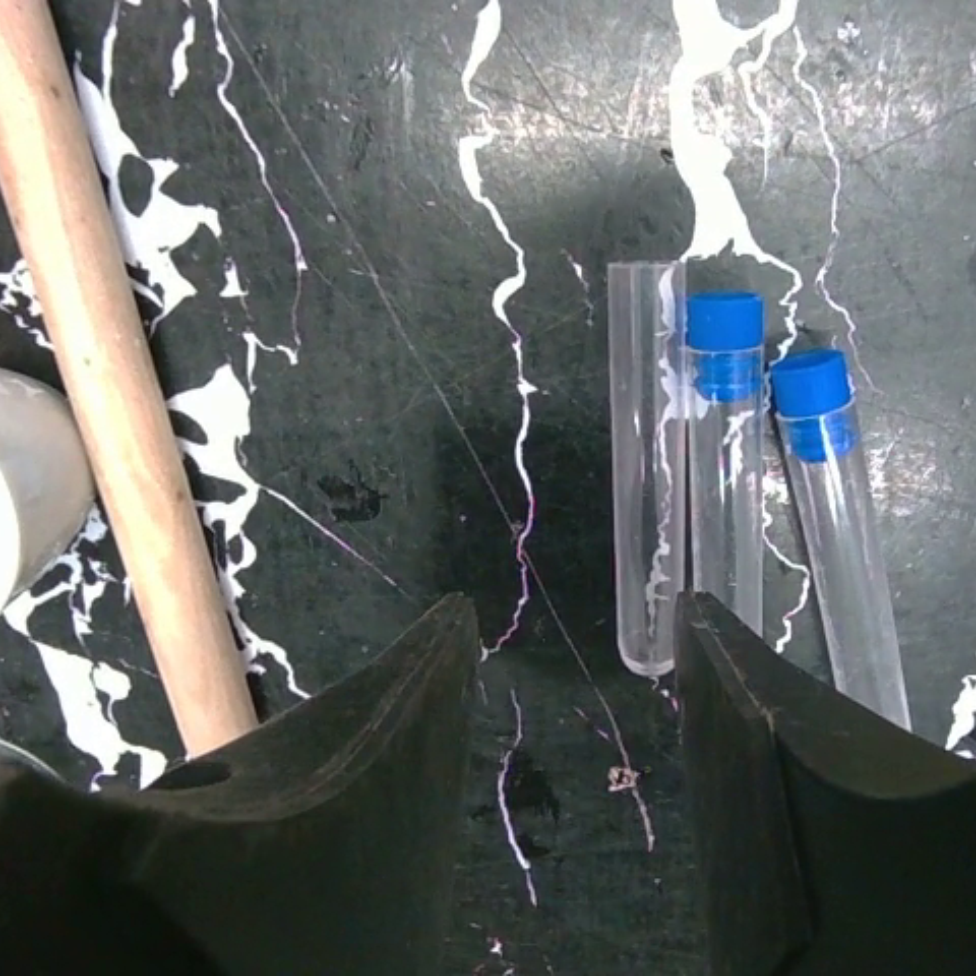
**Question:** If the camera rolled a full turn around its lens axis, which side of the image would the tube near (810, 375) be on, left or right?
**Answer:** right

**Question:** If the tube were moved across to the opposite side of the gripper, which way would it go in the image, left or right?
**Answer:** left

